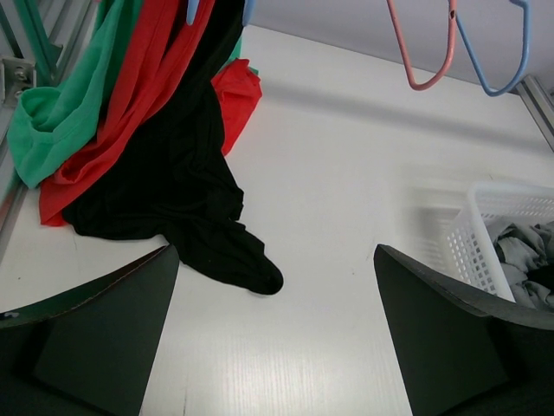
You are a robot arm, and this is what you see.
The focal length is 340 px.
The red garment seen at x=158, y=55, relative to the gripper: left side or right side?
left
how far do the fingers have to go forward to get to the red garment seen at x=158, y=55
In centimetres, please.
15.5 centimeters
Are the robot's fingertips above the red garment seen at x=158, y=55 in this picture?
no
